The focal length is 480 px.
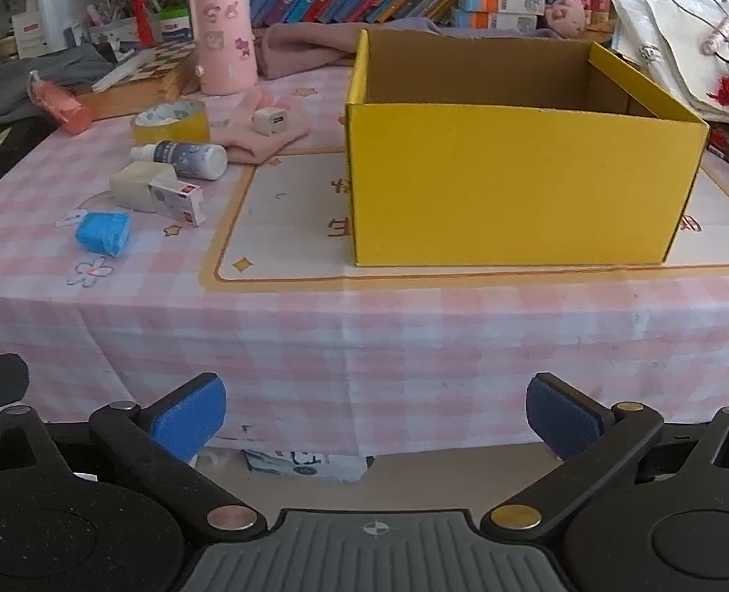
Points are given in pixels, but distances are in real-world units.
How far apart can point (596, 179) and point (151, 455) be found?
0.940ft

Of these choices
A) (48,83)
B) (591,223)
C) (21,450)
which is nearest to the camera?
(21,450)

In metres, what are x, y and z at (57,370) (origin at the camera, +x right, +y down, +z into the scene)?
(-0.273, 0.071, 0.367)

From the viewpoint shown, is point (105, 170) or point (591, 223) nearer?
point (591, 223)

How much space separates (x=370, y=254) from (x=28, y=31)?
1012 mm

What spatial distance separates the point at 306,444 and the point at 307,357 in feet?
0.408

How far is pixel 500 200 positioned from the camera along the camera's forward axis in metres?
0.285

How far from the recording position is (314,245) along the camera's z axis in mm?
348

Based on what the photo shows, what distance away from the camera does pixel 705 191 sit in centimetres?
40.1

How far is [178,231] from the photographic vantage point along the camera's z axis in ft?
1.208

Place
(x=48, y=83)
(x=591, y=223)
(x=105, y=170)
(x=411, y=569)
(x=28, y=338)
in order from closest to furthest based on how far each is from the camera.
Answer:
(x=411, y=569) → (x=591, y=223) → (x=28, y=338) → (x=105, y=170) → (x=48, y=83)

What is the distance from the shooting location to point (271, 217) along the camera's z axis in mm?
377

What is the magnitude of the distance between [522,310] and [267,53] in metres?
0.555

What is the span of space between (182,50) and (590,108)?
61.5 cm

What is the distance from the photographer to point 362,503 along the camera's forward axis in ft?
3.006

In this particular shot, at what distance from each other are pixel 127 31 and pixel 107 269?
76.6 centimetres

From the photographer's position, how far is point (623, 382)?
336 millimetres

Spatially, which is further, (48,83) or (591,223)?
(48,83)

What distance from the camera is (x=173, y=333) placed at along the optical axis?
1.037ft

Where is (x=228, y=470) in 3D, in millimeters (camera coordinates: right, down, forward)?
(-294, 383, 977)

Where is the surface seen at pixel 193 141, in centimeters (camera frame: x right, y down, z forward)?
(-17.9, -15.8, 46.1)

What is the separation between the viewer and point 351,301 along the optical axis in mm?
305

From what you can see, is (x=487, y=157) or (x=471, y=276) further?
(x=471, y=276)
